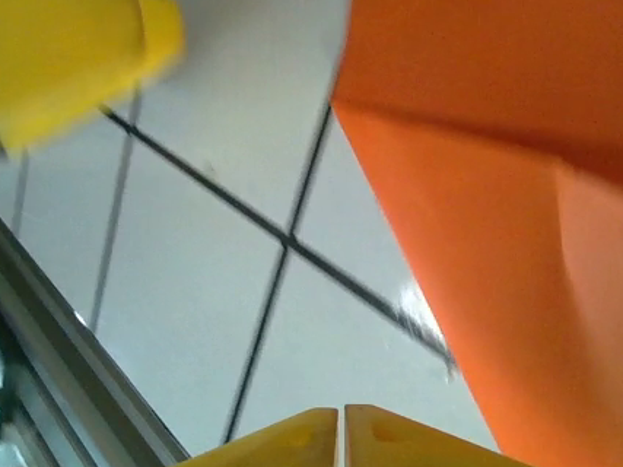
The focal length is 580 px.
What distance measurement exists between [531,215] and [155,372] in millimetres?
168

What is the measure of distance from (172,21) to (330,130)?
0.169ft

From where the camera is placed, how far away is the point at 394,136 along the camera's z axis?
0.142 m

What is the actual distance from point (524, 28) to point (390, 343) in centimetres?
8.3

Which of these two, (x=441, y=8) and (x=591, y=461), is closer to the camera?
(x=591, y=461)

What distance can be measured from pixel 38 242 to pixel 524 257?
266mm

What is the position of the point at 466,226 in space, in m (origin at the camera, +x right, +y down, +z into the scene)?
(0.035, -0.001, 0.131)

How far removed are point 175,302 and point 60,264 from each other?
10.2cm

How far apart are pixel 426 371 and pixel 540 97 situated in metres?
0.071

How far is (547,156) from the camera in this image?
11.8 cm

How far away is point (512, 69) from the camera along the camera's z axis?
123mm

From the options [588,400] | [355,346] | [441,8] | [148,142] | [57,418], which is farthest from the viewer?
[57,418]

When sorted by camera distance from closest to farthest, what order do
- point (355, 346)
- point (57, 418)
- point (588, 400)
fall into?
point (588, 400), point (355, 346), point (57, 418)

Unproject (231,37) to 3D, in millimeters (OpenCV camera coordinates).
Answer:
(-26, -64, 189)

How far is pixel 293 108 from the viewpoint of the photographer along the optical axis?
0.559 ft

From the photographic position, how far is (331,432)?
79 millimetres

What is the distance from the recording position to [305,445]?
0.076 m

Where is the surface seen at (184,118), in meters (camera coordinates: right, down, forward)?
(-0.046, -0.042, 0.210)

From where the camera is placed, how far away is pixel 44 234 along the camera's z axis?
30.1cm

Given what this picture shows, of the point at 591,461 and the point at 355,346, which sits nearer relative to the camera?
the point at 591,461

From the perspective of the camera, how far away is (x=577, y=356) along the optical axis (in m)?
0.114

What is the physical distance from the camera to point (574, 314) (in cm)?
11.4

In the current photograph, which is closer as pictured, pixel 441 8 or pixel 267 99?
pixel 441 8
